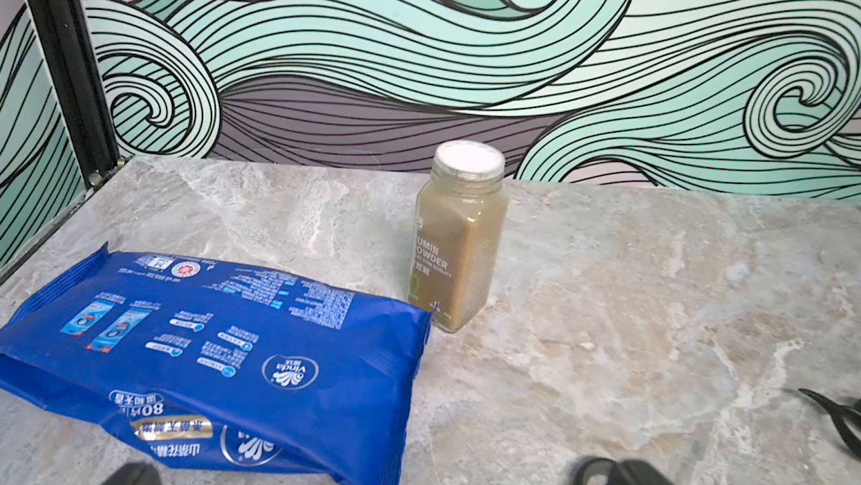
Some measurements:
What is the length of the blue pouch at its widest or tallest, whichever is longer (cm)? 21.7 centimetres
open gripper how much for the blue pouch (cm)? 11.8 centimetres
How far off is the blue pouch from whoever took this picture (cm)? 22.9 centimetres
